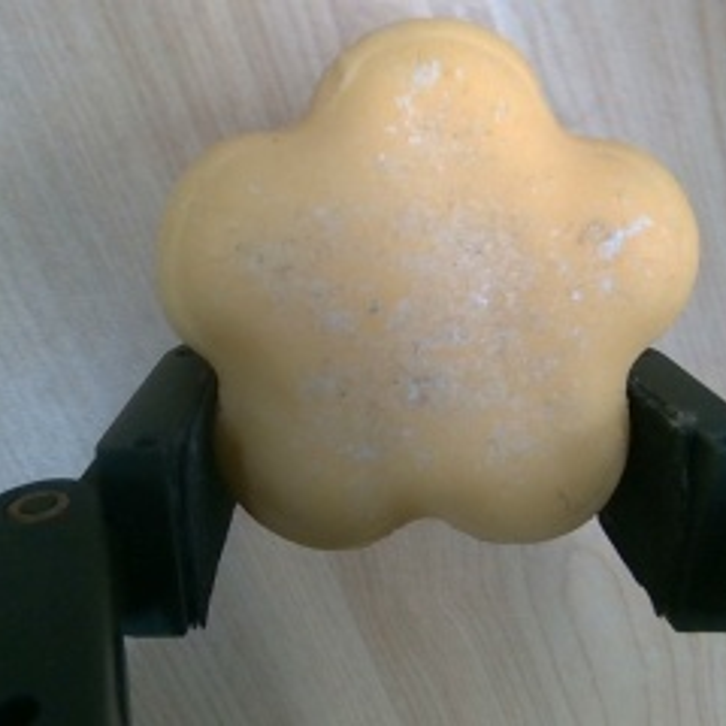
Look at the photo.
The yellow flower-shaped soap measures 6.0 centimeters across.
